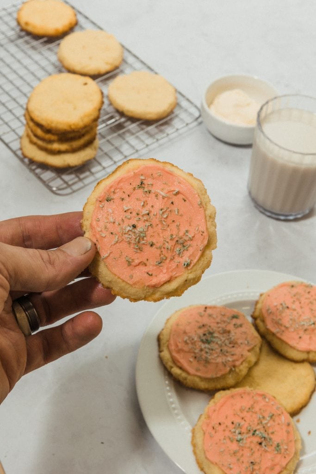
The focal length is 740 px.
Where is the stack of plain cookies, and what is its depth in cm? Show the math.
Location: (62, 121)
Endpoints: (49, 164), (77, 74)
Size in the image = sqrt((77 - 49)^2 + (164 - 74)^2) = 94 px
Actual size: about 8.0 cm
Depth = focal length * actual size / size in the image = 740 * 8.0 / 94 = 63.0 cm
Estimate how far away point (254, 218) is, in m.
0.63
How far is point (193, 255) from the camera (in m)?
0.46
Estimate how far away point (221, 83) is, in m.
0.68
